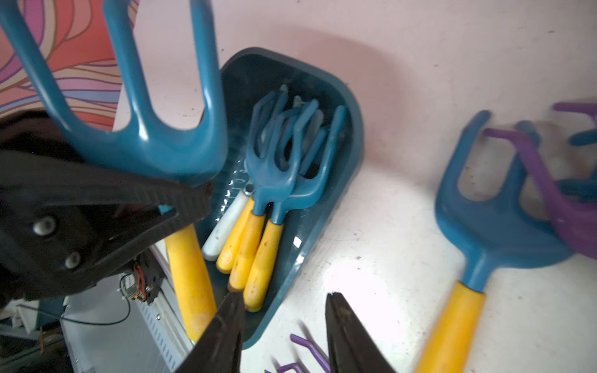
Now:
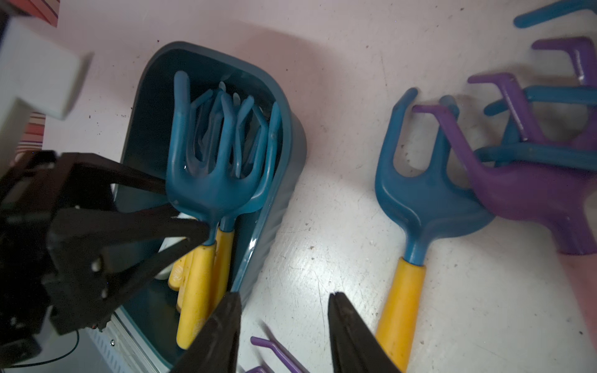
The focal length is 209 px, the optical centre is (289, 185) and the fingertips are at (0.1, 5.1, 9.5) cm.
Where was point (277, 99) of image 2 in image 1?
[346, 103]
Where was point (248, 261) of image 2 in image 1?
[293, 262]
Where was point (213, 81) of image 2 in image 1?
[279, 87]
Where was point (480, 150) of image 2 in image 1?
[562, 182]
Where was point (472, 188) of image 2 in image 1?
[550, 220]
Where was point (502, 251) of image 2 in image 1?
[581, 292]
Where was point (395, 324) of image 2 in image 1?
[446, 347]
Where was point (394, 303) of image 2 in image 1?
[446, 326]
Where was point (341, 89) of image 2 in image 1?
[404, 106]
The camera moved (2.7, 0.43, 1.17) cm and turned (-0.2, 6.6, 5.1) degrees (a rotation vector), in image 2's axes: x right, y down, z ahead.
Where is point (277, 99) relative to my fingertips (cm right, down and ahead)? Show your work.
Match in image 1: (346, 103)
Lens distortion: small
Without the rotation = (346, 103) rotated by (0.2, -6.6, -5.1) degrees = (314, 100)
Shift in x = 314 - 277 = 37 px
Pixels from centre = 314 - 289 = 25 px
Depth = (focal length * move right - pixels from centre * move ahead) / shift = (209 * 2.7 - 25 * 1.17) / 37 = (564.3 - 29.25) / 37 = 535.05 / 37 = 14.5 cm
Right of the camera ~ -0.8 cm
Down from the camera ~ -5.6 cm
From the fingertips = (right, down, depth) - fingertips = (-0.8, -5.6, 14.5) - (0.1, 5.1, 9.5) = (-0.9, -10.7, 5.0) cm
Would closing now pinch that exact spot? no
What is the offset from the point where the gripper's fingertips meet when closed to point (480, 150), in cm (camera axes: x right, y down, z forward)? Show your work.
Match in image 1: (562, 182)
Lens distortion: small
Without the rotation = (562, 182) rotated by (0.2, -6.6, -5.1) degrees = (504, 161)
Shift in x = 504 - 480 = 24 px
Pixels from centre = 504 - 289 = 215 px
Depth = (focal length * move right - pixels from centre * move ahead) / shift = (209 * 2.7 - 215 * 1.17) / 24 = (564.3 - 251.55) / 24 = 312.75 / 24 = 13.0 cm
Right of the camera ~ 11.9 cm
Down from the camera ~ -2.0 cm
From the fingertips = (right, down, depth) - fingertips = (11.9, -2.0, 13.0) - (0.1, 5.1, 9.5) = (11.8, -7.1, 3.5) cm
Would closing now pinch that exact spot? no
